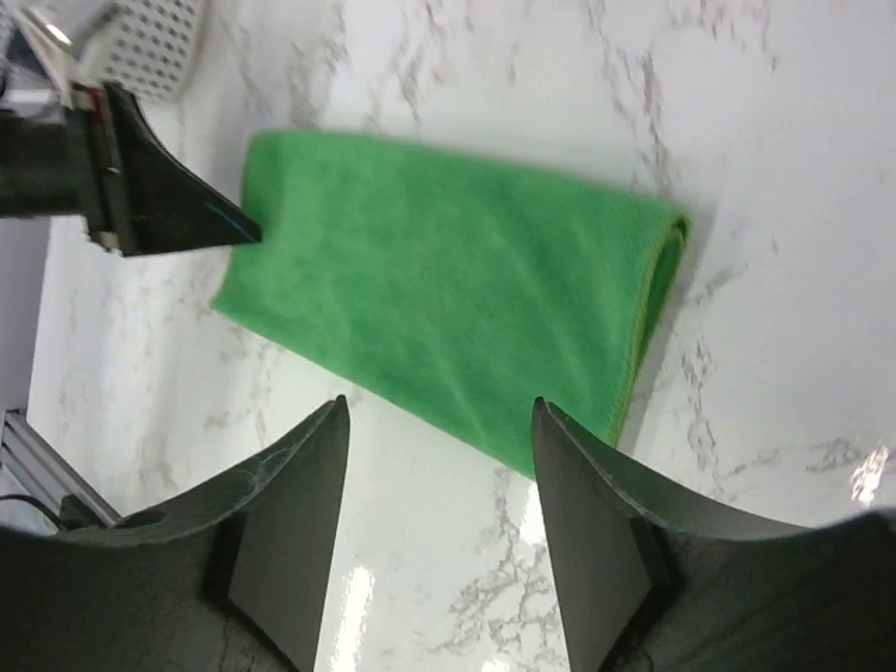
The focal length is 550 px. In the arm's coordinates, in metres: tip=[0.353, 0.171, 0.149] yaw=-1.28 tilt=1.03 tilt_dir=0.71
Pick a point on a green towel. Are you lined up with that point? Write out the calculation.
Green towel: pixel (471, 287)
Where the gripper would land if it went straight down: (599, 388)
Error right in the picture ≈ -0.072 m
Error up in the picture ≈ 0.054 m
Picture right, in the arm's axes = (cos(yaw), sin(yaw)) = (cos(-1.28), sin(-1.28)) = (0.287, -0.958)
Picture up, in the arm's axes = (-sin(yaw), cos(yaw)) = (0.958, 0.287)
Move = error right × picture right + error up × picture up = -0.072 × (0.287, -0.958) + 0.054 × (0.958, 0.287) = (0.031, 0.084) m
Target = tip + move = (0.353, 0.171) + (0.031, 0.084) = (0.384, 0.255) m
Length of the move = √(0.031² + 0.084²) = 0.090 m
Lined up (within 0.02 m)? 0.090 ≥ 0.02, so no
